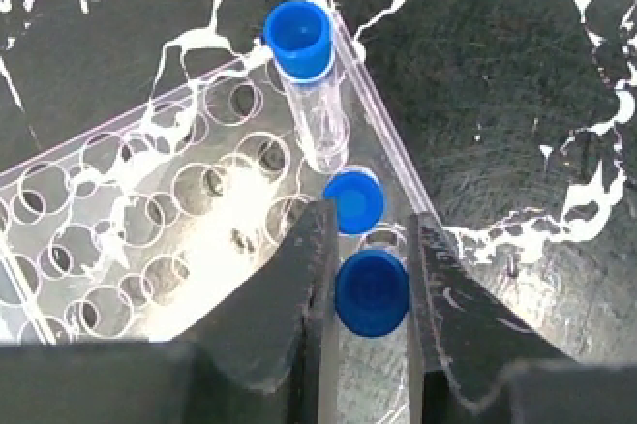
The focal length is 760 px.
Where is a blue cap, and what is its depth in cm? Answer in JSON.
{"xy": [372, 281], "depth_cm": 13.2}
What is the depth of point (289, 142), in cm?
23.7
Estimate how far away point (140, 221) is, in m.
0.238
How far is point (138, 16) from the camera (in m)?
0.238
